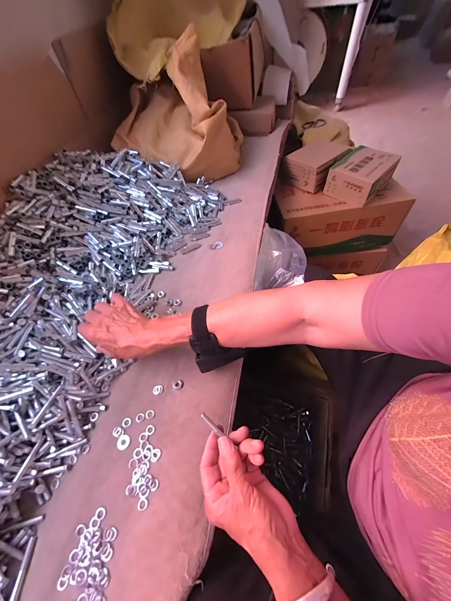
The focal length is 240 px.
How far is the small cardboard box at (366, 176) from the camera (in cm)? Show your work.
Edges: (371, 148), (350, 204)
Real size: about 18.0 cm
Apparent size = sqrt((371 - 350)^2 + (204 - 148)^2) = 60 px
Depth = focal length * real size / apparent size = 240 * 18.0 / 60 = 72.0 cm
